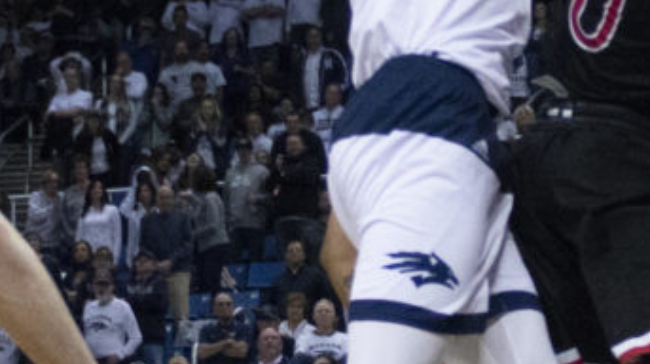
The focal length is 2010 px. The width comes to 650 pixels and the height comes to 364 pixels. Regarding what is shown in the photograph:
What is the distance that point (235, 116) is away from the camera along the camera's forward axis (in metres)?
23.0

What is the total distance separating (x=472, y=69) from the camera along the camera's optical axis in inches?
202

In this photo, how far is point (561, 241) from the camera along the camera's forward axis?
17.3 feet

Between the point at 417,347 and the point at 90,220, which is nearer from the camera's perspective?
the point at 417,347

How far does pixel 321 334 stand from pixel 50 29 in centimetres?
985

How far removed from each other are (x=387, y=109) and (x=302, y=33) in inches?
752

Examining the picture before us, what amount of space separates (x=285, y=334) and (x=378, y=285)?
43.0ft

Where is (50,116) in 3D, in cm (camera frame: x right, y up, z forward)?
(-318, 76, 2358)

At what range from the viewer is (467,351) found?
497 centimetres

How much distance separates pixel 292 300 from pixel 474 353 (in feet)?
42.5

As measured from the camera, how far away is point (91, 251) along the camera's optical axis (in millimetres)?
20117

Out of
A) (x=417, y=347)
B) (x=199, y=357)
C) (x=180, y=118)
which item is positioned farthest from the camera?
(x=180, y=118)

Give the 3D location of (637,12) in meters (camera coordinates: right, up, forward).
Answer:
(0.82, 0.45, 5.27)

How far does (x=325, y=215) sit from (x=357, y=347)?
15735 millimetres

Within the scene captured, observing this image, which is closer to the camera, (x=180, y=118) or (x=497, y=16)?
(x=497, y=16)

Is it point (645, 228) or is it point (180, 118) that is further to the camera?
point (180, 118)

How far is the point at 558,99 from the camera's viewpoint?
5.50 m

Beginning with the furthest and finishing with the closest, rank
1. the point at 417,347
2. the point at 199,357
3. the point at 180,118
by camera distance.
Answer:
the point at 180,118
the point at 199,357
the point at 417,347

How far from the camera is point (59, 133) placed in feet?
76.4

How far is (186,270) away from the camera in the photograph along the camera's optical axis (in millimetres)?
20616

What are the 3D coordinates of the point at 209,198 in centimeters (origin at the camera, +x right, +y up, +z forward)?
(-118, -16, 2080)

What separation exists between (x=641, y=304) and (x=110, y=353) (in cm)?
1403

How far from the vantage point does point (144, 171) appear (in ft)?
69.3
